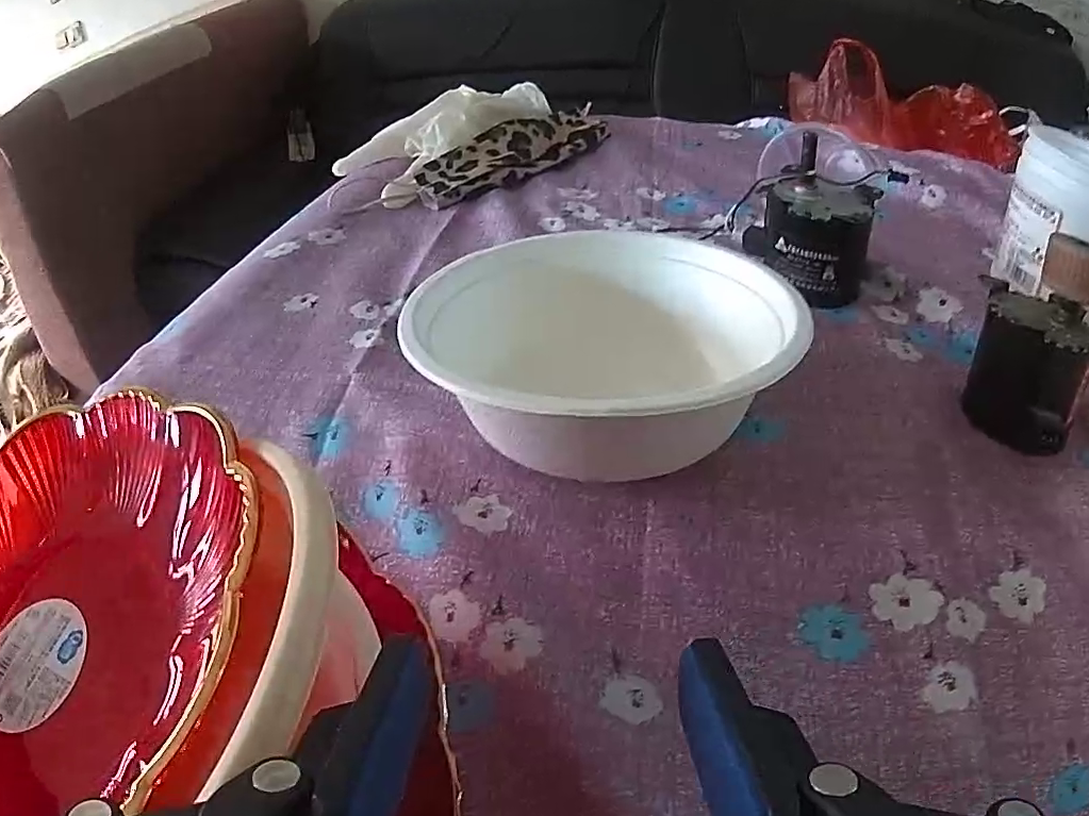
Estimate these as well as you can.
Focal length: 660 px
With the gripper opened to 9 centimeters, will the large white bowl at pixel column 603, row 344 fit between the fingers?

no

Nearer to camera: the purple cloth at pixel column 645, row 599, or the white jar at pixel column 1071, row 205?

purple cloth

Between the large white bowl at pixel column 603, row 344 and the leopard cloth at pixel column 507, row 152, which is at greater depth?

leopard cloth

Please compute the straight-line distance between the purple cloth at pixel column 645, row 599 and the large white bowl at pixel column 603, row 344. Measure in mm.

125

